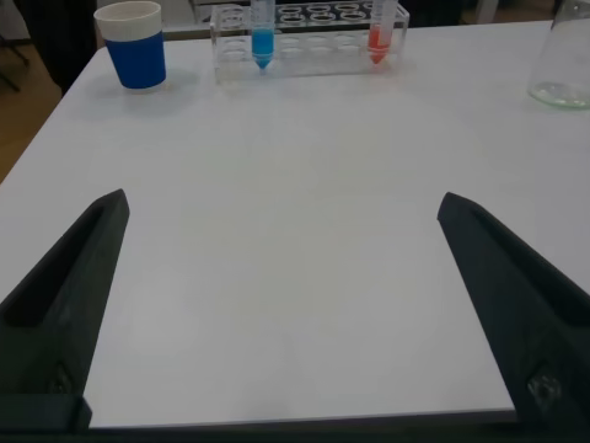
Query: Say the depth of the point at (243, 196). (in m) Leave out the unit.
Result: 0.346
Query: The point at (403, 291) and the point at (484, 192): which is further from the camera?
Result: point at (484, 192)
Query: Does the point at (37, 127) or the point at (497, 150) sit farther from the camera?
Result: point at (37, 127)
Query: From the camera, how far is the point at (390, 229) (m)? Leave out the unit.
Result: 0.322
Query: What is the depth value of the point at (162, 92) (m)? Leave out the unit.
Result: 0.485
